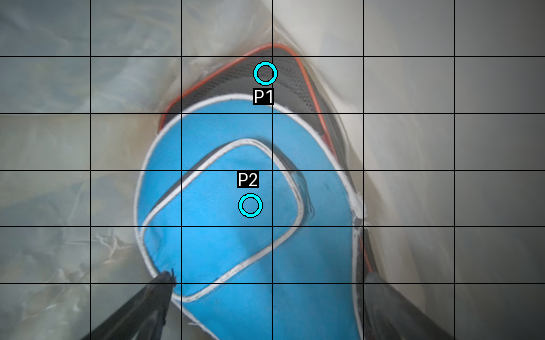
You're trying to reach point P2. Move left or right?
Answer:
left
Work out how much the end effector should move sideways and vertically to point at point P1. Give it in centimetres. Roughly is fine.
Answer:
left by 0cm and up by 8cm
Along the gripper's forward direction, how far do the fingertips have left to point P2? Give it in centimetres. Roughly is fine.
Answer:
approx. 6cm
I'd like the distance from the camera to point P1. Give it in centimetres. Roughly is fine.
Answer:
approx. 15cm
